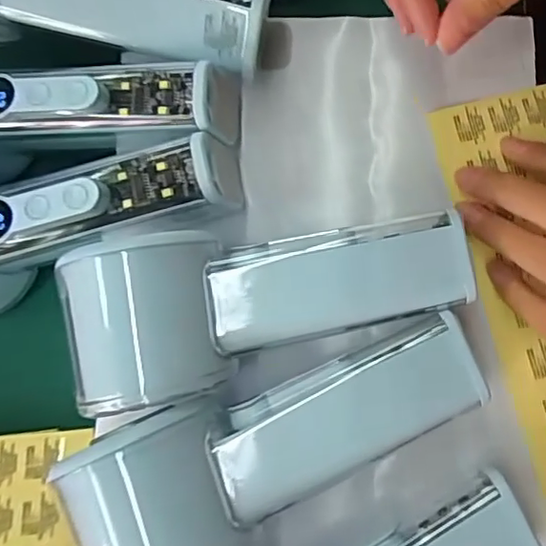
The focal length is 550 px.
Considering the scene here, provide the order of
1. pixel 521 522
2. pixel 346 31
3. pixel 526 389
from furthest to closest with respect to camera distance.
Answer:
pixel 346 31 > pixel 526 389 > pixel 521 522

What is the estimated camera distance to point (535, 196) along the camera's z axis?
0.210 m

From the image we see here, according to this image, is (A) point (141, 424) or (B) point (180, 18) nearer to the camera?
(A) point (141, 424)

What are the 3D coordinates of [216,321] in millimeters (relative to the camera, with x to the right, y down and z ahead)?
(-19, 17, 225)

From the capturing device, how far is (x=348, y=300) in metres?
0.222

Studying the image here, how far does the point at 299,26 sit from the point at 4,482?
240mm

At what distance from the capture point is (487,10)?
194 millimetres

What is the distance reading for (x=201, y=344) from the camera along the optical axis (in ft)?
0.722

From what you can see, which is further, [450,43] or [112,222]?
[112,222]

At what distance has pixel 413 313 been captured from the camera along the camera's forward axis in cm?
22.1

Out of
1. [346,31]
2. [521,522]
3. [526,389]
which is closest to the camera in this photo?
[521,522]

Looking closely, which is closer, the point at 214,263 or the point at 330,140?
the point at 214,263

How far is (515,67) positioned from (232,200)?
0.489 feet

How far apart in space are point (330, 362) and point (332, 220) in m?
0.065

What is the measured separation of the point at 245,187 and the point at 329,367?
0.304 ft

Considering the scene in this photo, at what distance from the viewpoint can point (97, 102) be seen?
23.8 cm

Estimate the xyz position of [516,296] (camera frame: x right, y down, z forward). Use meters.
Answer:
(0.102, 0.010, 0.218)

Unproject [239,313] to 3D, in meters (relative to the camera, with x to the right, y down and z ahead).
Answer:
(-0.011, 0.014, 0.224)

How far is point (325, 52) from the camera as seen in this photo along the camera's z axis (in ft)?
0.847

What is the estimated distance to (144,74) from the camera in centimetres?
23.7

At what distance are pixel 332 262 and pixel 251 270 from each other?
0.031m

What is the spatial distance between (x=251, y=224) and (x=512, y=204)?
11.7 centimetres

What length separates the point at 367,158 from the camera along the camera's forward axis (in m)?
0.251
